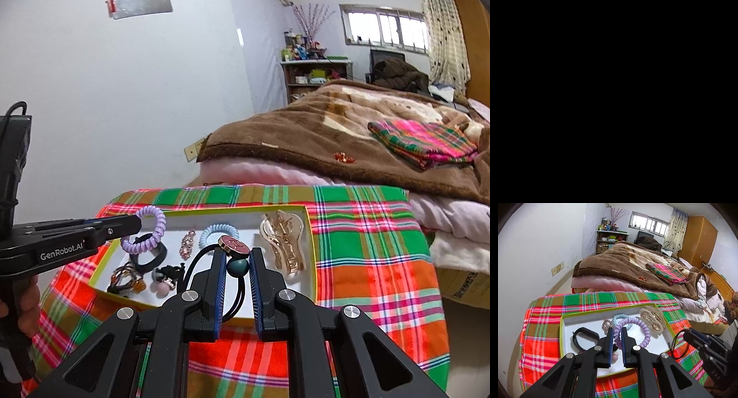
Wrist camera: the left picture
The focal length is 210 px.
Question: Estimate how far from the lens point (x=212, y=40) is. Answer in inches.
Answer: 44.6 in

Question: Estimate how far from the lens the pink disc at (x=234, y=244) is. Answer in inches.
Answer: 5.0 in

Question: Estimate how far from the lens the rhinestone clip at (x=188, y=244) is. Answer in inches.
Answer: 11.2 in

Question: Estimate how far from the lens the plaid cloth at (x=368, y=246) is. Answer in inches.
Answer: 9.1 in

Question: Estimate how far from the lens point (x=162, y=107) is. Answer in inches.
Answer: 39.5 in

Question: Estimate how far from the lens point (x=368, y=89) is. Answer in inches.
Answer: 49.8 in

